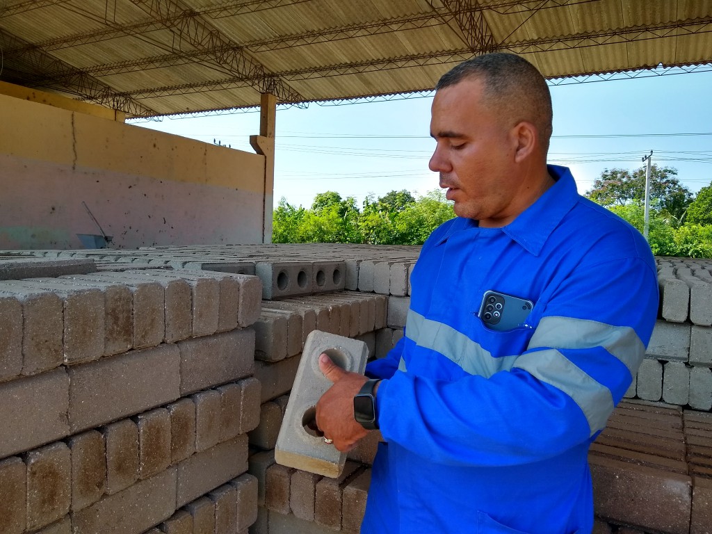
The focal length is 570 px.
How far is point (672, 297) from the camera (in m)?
3.666
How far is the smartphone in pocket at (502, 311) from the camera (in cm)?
156.3
